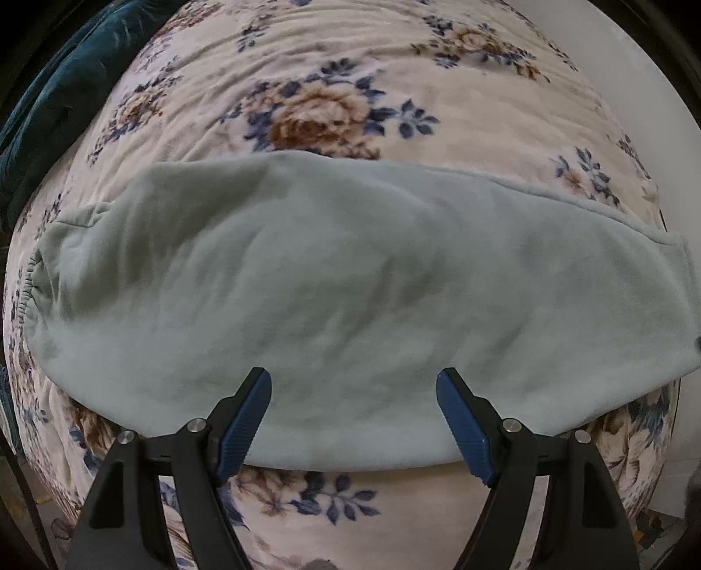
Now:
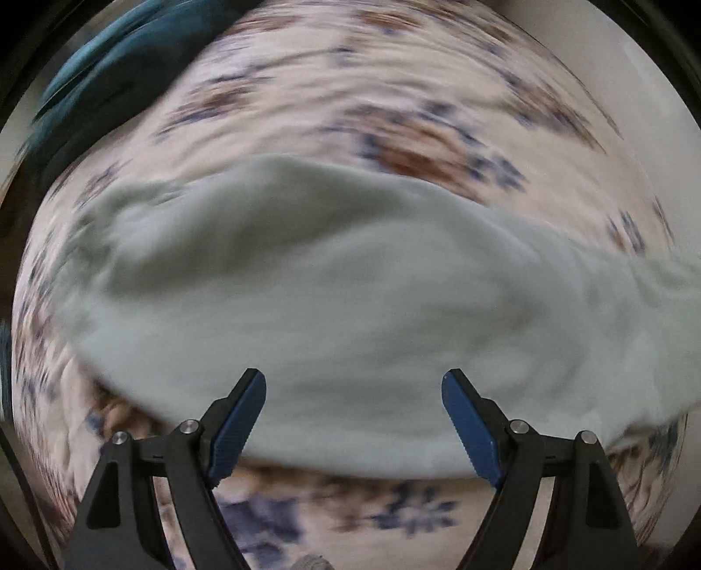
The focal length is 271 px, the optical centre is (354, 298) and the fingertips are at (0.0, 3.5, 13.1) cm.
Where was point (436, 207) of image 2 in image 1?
[306, 177]
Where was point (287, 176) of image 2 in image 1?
[162, 183]
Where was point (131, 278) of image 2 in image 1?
[75, 302]
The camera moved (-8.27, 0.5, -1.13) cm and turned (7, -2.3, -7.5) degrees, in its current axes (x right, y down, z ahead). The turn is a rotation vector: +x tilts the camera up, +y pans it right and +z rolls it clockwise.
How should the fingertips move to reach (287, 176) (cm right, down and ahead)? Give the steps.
Same point in image 1: (162, 183)
Lens distortion: too large to triangulate
Depth ~ 19.9 cm
Right of the camera ~ -5.5 cm
Down from the camera ~ -10.0 cm
Offset = (right, down, depth) - fingertips = (-5.5, -10.0, 19.9) - (0.0, 3.5, 13.1) = (-5.5, -13.5, 6.8) cm
Would closing now pinch that exact spot? no
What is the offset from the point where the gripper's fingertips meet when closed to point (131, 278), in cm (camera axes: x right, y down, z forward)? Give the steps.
Same point in image 1: (75, 302)
Lens distortion: too large to triangulate
Depth ~ 20.7 cm
Right of the camera ~ -22.9 cm
Down from the camera ~ -2.1 cm
Offset = (right, down, depth) - fingertips = (-22.9, -2.1, 20.7) - (0.0, 3.5, 13.1) = (-22.9, -5.6, 7.6) cm
Would closing now pinch that exact spot? no
